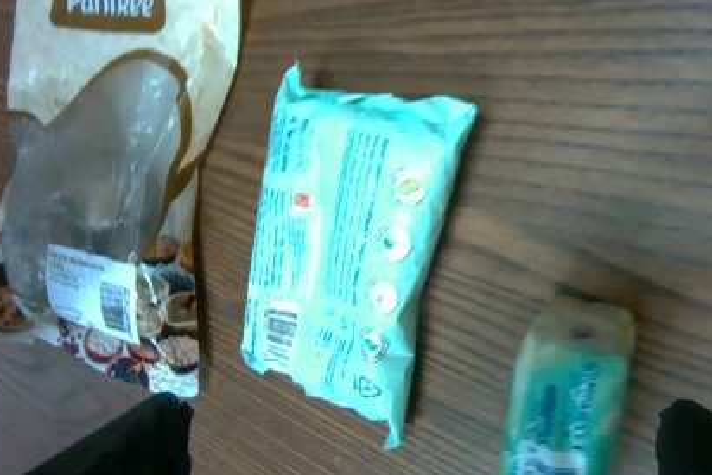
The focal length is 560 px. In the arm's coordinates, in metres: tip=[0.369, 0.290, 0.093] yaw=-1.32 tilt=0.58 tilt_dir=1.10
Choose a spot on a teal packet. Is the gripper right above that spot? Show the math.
Teal packet: pixel (365, 147)
Going straight down, the gripper lands at: (527, 351)
Error right in the picture ≈ -0.066 m
Error up in the picture ≈ 0.054 m
Picture right, in the arm's axes = (cos(yaw), sin(yaw)) = (cos(-1.32), sin(-1.32)) = (0.248, -0.969)
Picture up, in the arm's axes = (-sin(yaw), cos(yaw)) = (0.969, 0.248)
Move = error right × picture right + error up × picture up = -0.066 × (0.248, -0.969) + 0.054 × (0.969, 0.248) = (0.036, 0.077) m
New position = tip + move = (0.369, 0.290) + (0.036, 0.077) = (0.405, 0.367) m
Distance to move = √(0.036² + 0.077²) = 0.085 m
Lined up (within 0.02 m)? 0.085 ≥ 0.02, so no
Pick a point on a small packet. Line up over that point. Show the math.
Small packet: pixel (76, 275)
Going straight down, the gripper lands at: (527, 351)
Error right in the picture ≈ -0.215 m
Error up in the picture ≈ 0.000 m
Picture right, in the arm's axes = (cos(yaw), sin(yaw)) = (cos(-1.32), sin(-1.32)) = (0.248, -0.969)
Picture up, in the arm's axes = (-sin(yaw), cos(yaw)) = (0.969, 0.248)
Move = error right × picture right + error up × picture up = -0.215 × (0.248, -0.969) + 0.000 × (0.969, 0.248) = (-0.053, 0.208) m
New position = tip + move = (0.369, 0.290) + (-0.053, 0.208) = (0.316, 0.498) m
Distance to move = √((-0.053)² + 0.208²) = 0.215 m
Lined up before moving (within 0.02 m)? 0.215 ≥ 0.02, so no
